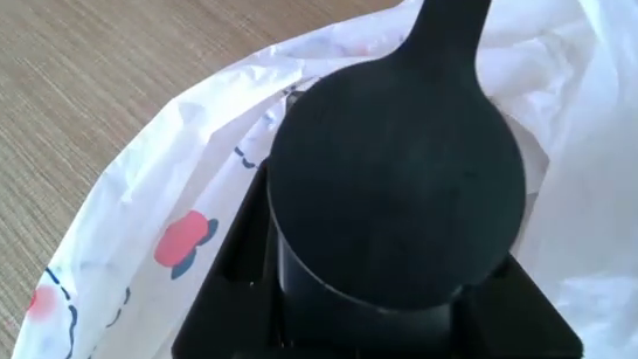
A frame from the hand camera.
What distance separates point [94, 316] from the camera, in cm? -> 14.2
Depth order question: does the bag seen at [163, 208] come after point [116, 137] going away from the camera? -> no
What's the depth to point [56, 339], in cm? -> 13.2
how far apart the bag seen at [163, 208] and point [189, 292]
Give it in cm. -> 4.0
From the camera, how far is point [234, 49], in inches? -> 9.5
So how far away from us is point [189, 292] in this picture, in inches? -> 6.6
